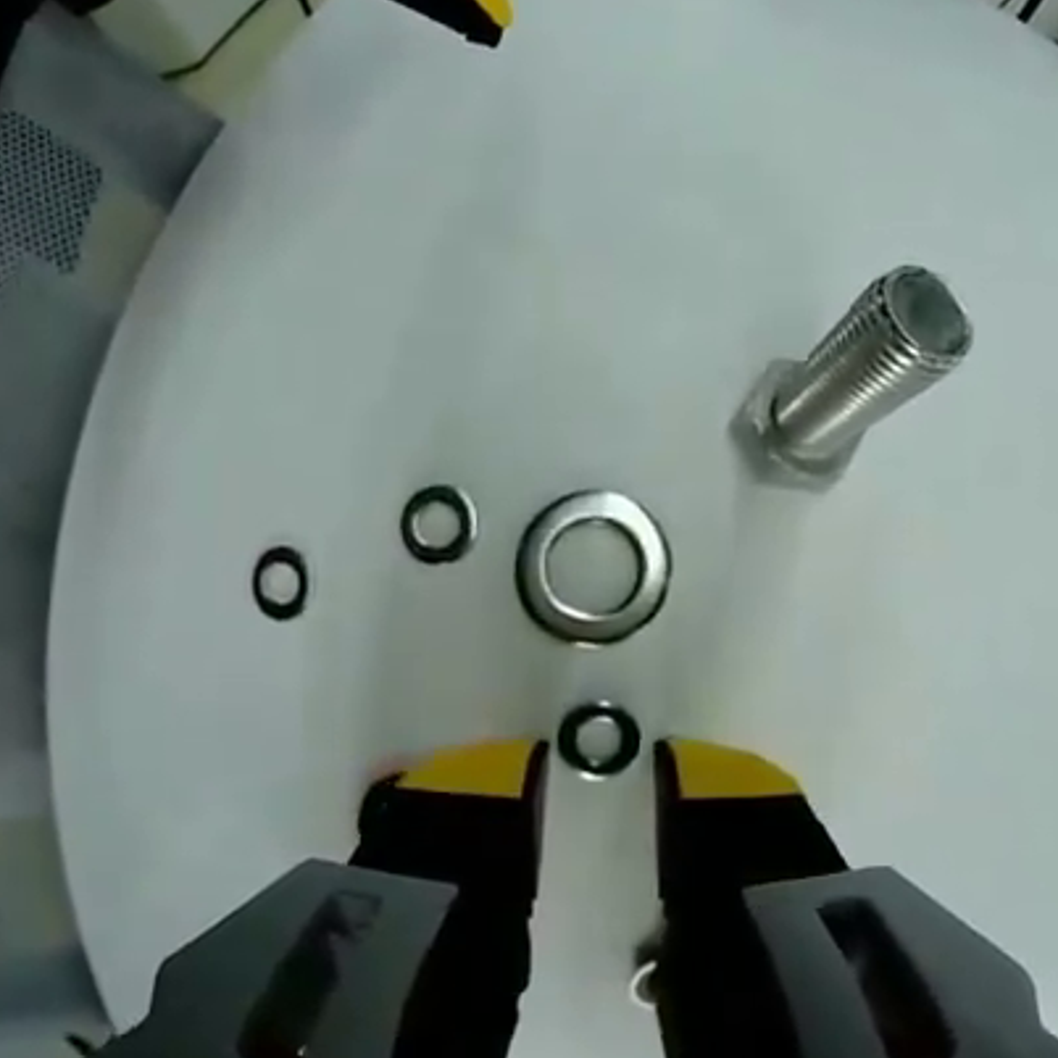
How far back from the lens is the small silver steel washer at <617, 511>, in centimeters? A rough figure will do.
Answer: Approx. 13cm
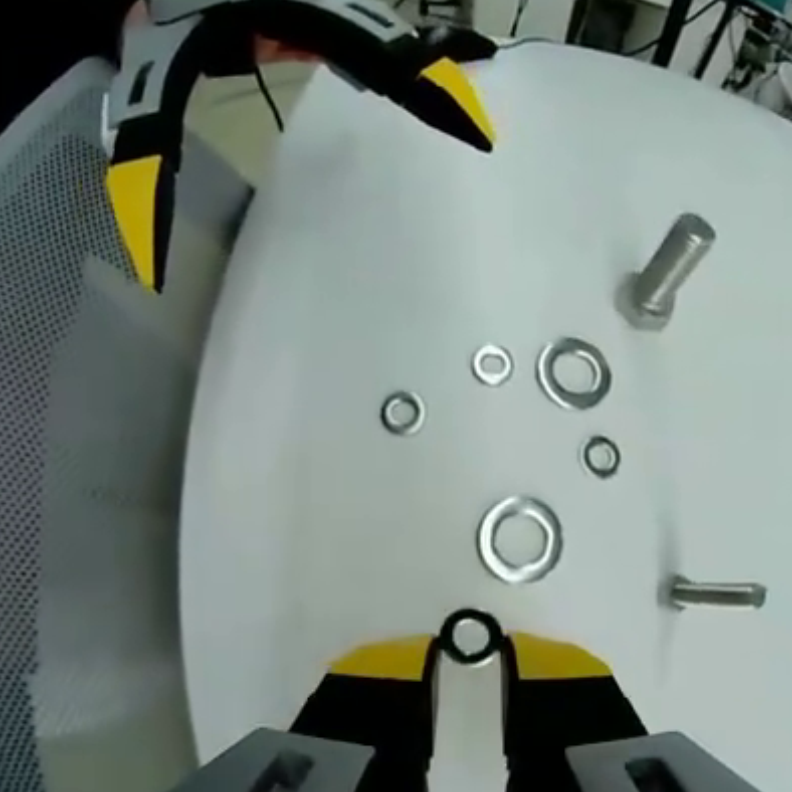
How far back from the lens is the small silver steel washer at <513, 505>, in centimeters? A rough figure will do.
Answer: Approx. 18cm
